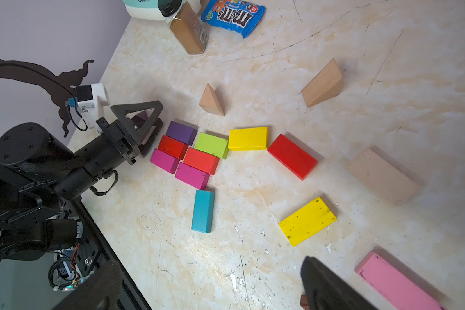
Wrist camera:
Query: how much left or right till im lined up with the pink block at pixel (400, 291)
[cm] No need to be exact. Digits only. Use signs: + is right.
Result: 19
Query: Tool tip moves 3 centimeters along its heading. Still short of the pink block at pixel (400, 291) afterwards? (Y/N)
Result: Y.
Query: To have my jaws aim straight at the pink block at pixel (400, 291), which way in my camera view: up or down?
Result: down
